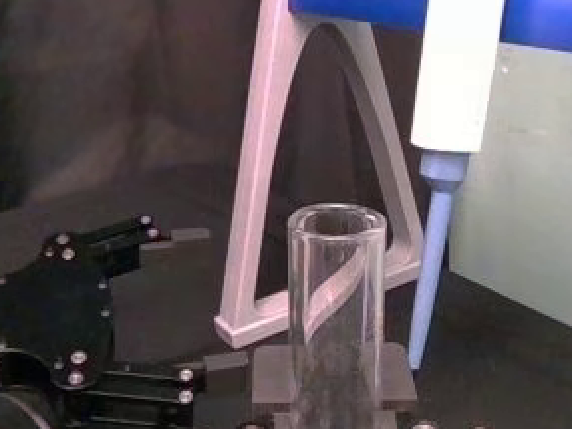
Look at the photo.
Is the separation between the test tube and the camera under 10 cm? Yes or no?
no

